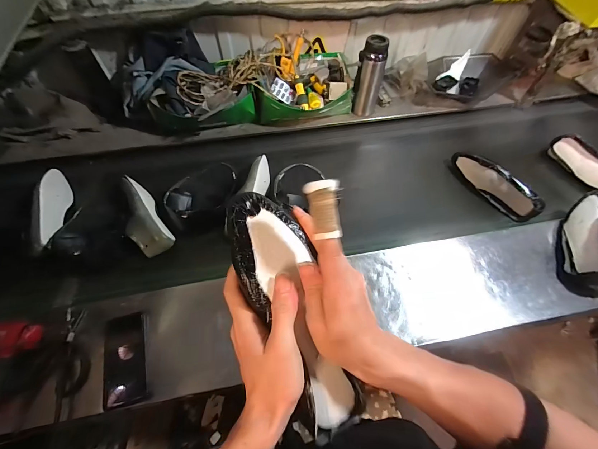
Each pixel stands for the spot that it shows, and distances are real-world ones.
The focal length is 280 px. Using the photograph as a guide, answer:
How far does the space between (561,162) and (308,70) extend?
2.936 ft

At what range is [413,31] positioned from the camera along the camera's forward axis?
970mm

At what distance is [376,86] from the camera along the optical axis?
35.87 inches

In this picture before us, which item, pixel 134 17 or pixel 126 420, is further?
pixel 126 420

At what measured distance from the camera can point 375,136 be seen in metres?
1.037

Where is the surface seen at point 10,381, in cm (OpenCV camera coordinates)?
(-60.2, 32.8, 58.9)

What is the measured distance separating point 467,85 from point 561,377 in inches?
55.00

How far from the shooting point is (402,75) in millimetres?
1031

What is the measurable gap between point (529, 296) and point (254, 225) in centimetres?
77.2

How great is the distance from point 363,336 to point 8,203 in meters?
1.360

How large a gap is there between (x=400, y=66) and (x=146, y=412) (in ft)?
5.442

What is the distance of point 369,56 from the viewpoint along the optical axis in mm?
830

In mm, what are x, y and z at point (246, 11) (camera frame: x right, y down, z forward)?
(-147, -594, 786)

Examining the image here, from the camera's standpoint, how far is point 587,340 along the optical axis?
132.8 cm

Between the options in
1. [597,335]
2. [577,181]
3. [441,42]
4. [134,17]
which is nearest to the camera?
[134,17]

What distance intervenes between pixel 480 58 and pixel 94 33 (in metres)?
1.272

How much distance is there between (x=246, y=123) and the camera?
0.948 m

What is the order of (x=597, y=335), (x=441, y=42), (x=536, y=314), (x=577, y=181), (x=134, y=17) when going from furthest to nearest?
(x=597, y=335)
(x=441, y=42)
(x=577, y=181)
(x=134, y=17)
(x=536, y=314)

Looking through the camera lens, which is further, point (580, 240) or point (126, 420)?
point (126, 420)

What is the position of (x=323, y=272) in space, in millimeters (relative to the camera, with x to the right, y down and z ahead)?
(22, 43, 256)

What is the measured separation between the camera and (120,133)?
37.73 inches

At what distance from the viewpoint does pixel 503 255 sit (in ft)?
2.452
